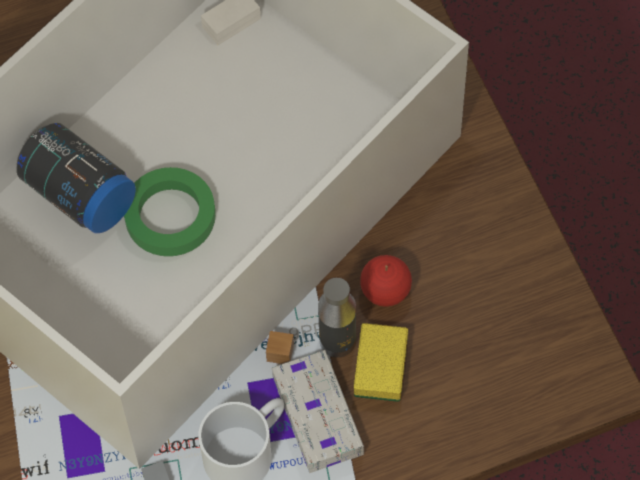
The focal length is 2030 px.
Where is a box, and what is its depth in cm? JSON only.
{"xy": [317, 411], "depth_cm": 240.0}
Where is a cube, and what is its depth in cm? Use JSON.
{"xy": [279, 347], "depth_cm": 243.9}
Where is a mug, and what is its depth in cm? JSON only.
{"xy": [238, 440], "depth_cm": 241.1}
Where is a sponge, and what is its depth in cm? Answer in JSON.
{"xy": [380, 362], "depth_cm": 242.9}
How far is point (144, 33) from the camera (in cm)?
262.1
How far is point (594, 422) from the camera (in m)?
2.42
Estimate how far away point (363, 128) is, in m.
2.61
